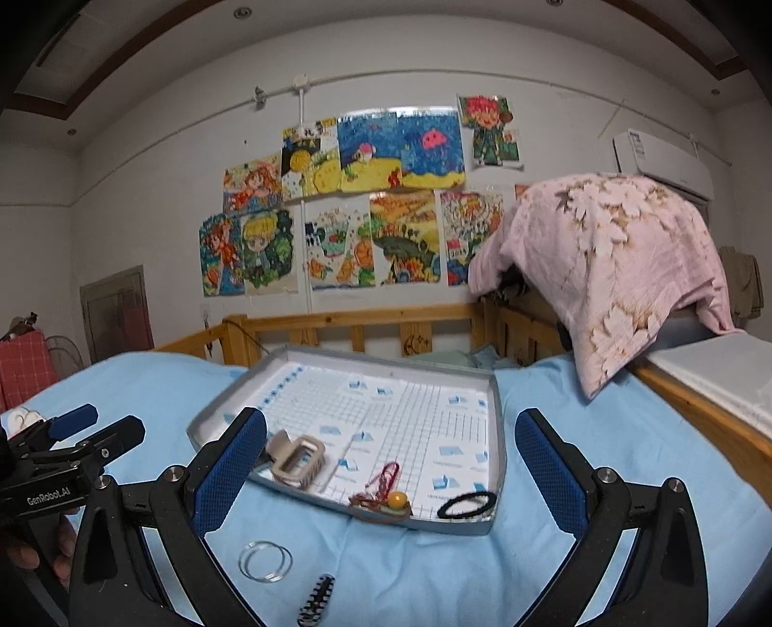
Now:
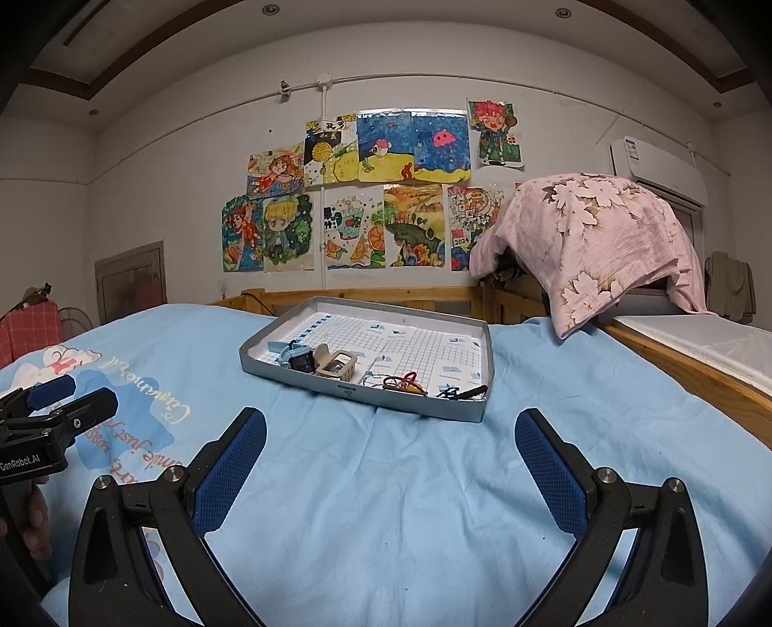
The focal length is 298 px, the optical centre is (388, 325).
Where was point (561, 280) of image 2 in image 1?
[589, 318]
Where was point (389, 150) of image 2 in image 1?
[373, 155]
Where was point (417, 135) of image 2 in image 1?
[404, 137]
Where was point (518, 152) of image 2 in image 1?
[516, 151]
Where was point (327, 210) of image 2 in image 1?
[308, 226]
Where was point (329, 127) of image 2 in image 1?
[308, 133]
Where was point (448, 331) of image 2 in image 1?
[446, 385]
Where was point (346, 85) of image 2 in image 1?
[324, 87]
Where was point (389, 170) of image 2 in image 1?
[374, 177]
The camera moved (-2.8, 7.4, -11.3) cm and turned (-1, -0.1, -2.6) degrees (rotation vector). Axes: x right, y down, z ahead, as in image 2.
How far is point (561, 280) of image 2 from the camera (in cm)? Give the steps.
Same point in image 1: (589, 318)
Lens distortion: too large to triangulate
Depth ≈ 44.2 cm
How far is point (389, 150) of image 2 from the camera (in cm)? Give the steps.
Same point in image 1: (373, 155)
Lens distortion: too large to triangulate
Depth ≈ 114.6 cm
